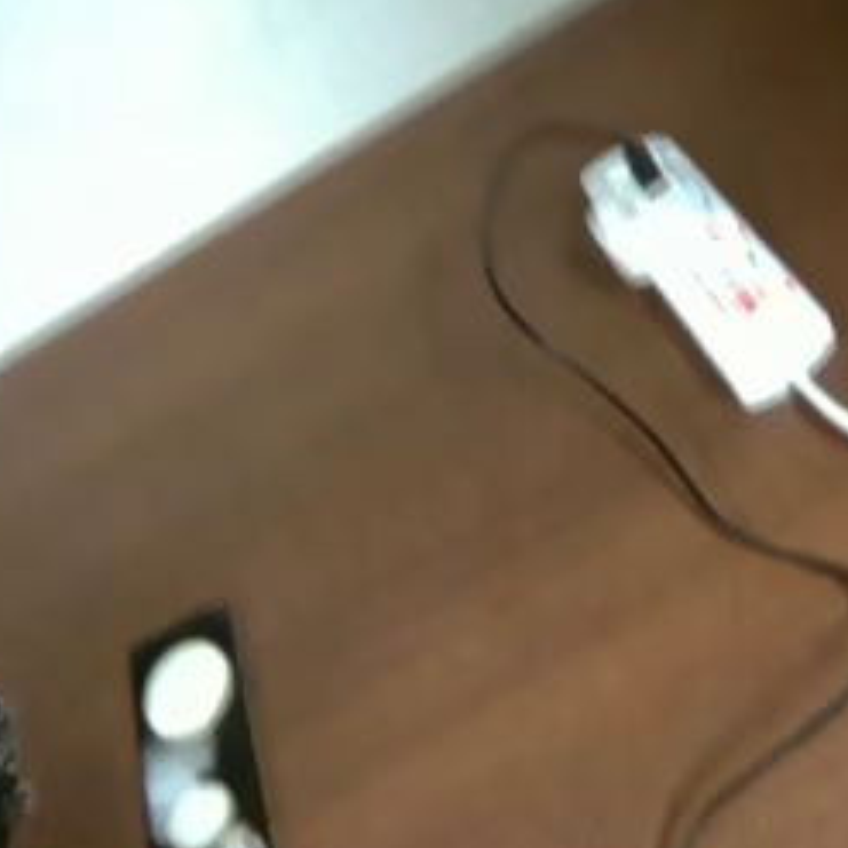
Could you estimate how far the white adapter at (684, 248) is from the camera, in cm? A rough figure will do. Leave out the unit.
66
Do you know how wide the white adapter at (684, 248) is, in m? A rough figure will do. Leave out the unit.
0.06
